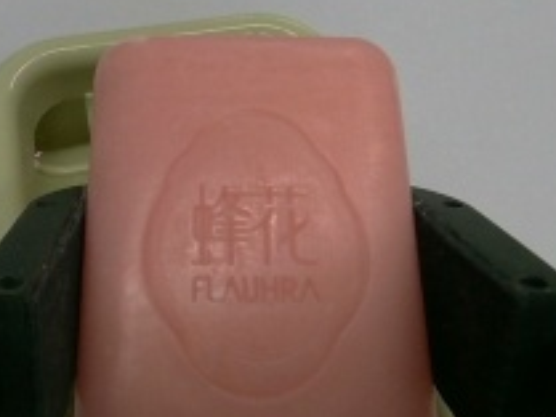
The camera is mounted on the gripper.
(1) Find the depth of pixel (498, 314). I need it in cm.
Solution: Its depth is about 7.5 cm.
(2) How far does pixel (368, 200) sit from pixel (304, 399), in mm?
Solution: About 29 mm apart.
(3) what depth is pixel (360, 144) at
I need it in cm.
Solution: About 8.7 cm.
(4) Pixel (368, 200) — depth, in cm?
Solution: 8.5 cm.
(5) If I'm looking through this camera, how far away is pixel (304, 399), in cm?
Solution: Approximately 7.5 cm.
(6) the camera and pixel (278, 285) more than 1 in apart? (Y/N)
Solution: Y
